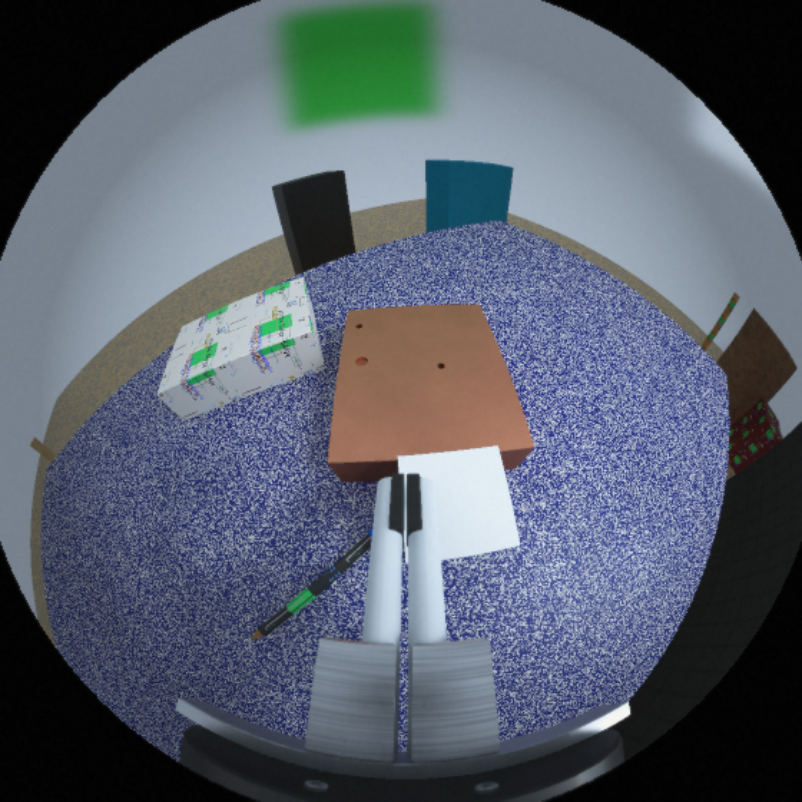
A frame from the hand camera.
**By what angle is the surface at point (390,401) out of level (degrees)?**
0 degrees.

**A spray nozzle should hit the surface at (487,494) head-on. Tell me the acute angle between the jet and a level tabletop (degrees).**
90 degrees.

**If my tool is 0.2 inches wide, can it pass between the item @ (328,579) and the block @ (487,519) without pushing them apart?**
Yes.

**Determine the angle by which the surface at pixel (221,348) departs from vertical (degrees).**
90 degrees.

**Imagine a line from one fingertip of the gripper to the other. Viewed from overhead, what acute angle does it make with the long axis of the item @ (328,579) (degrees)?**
47 degrees.

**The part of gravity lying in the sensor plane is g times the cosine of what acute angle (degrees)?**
54 degrees.

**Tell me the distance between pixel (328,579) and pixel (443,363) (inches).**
7.1 inches.

